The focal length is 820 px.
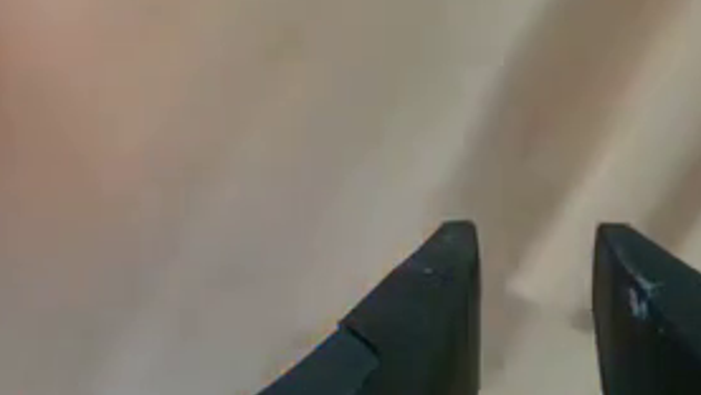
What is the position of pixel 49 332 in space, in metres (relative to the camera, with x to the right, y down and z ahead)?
(-0.101, 0.045, 0.301)

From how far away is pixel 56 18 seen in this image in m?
0.273

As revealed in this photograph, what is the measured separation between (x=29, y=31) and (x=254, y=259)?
0.103 meters

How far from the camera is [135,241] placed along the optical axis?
0.290m

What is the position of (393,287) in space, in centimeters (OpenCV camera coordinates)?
(0.5, 0.9, 8.6)

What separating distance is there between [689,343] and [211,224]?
23.0cm

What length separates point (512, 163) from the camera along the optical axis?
27.4 centimetres

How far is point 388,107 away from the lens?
273mm

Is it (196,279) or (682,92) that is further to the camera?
(196,279)

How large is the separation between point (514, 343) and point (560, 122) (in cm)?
8.0

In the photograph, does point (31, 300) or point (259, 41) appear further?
point (31, 300)

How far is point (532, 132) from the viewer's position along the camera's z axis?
27.1cm

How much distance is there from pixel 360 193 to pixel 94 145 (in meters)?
0.088

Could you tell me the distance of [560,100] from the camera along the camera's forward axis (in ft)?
0.879

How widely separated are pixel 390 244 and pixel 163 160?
0.265ft

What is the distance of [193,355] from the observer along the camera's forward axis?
0.300m

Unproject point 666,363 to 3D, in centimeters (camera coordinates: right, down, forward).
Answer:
(3.0, 1.6, 7.5)

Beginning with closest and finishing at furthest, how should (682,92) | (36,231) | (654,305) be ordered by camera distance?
(654,305) → (682,92) → (36,231)

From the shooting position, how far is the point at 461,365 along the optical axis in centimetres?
7.5

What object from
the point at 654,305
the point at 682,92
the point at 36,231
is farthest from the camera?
the point at 36,231

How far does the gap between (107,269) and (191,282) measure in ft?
0.092

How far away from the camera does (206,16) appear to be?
0.269 metres
